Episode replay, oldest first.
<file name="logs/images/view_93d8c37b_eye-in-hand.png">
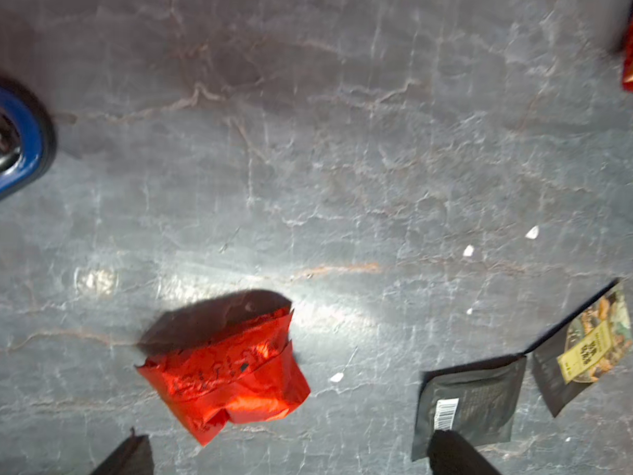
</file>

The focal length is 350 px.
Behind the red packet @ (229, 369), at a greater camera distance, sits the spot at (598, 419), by 17 cm.
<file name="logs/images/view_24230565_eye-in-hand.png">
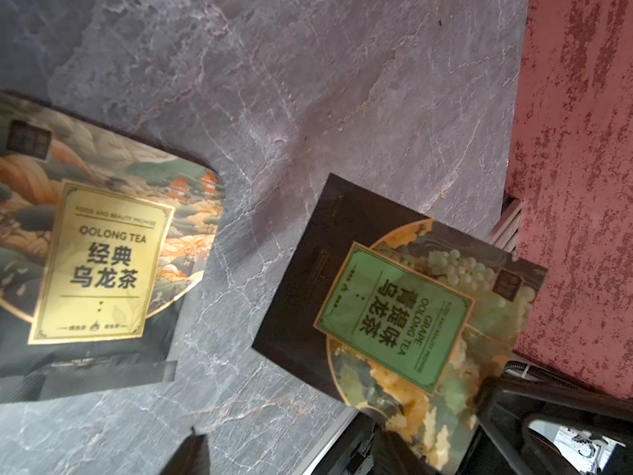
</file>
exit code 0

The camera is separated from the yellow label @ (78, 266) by 11 cm.
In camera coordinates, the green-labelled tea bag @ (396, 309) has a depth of 13 cm.
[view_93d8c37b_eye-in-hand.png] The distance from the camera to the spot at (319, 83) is 18 cm.
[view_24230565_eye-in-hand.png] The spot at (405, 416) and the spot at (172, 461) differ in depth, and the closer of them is the spot at (172, 461).
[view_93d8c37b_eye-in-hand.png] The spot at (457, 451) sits 8 cm from the camera.
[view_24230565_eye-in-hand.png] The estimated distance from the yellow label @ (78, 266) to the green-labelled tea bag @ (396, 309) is 11 cm.
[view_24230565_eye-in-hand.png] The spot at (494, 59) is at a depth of 31 cm.
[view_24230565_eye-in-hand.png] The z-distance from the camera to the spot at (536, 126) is 44 cm.
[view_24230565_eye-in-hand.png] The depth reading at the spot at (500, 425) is 12 cm.
